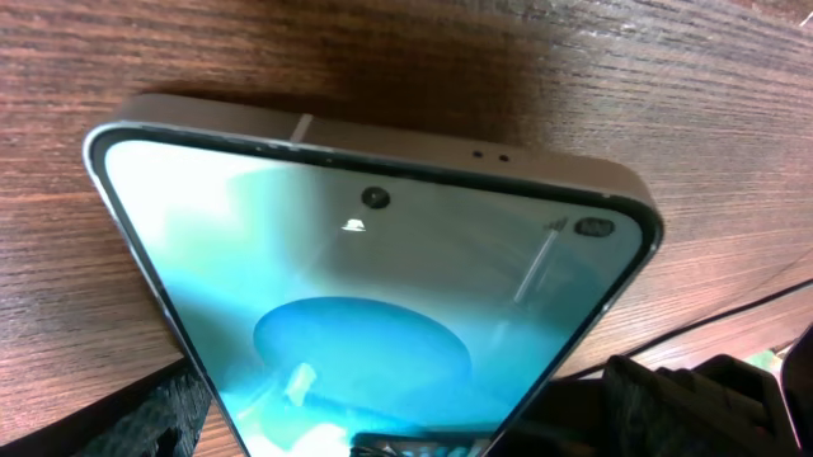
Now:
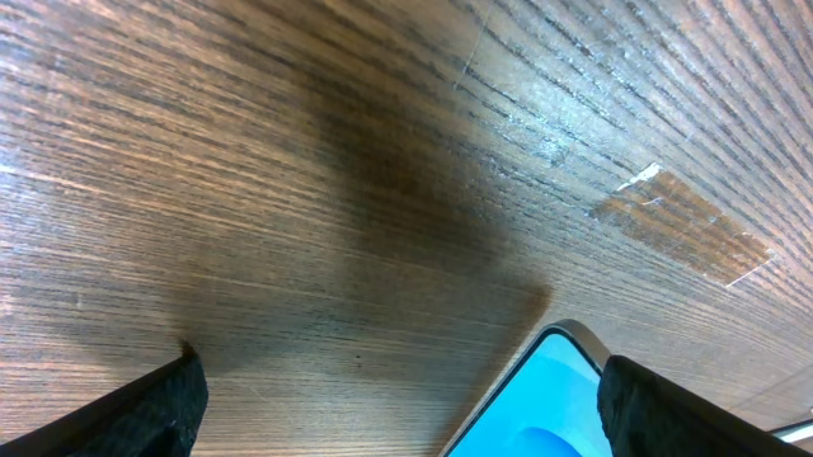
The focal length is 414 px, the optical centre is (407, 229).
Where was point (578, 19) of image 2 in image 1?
out of view
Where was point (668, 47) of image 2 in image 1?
out of view
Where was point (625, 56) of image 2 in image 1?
out of view
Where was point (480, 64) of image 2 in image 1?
out of view
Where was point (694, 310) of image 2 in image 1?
[754, 84]
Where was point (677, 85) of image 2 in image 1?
out of view
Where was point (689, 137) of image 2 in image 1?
out of view
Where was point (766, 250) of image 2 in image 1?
out of view
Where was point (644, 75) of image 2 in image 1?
out of view
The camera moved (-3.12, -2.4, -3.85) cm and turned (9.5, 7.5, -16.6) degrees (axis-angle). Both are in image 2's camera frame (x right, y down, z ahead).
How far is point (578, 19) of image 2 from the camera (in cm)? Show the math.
Match in image 1: out of view, so can't triangulate
Depth ≈ 6.2 cm
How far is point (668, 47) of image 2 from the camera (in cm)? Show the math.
Match in image 1: out of view, so can't triangulate
Depth ≈ 6.9 cm
